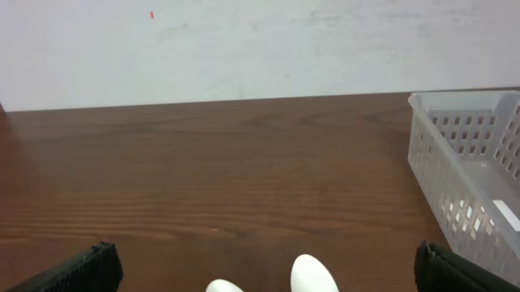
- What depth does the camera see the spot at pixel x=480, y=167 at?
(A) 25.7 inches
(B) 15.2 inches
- (B)
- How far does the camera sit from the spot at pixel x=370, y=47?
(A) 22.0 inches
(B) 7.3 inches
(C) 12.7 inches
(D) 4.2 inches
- (A)
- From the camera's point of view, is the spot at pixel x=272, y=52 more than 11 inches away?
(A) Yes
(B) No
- (A)
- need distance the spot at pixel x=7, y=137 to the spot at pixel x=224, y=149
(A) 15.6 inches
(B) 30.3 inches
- (A)
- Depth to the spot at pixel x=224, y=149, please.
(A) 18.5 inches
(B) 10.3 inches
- (A)
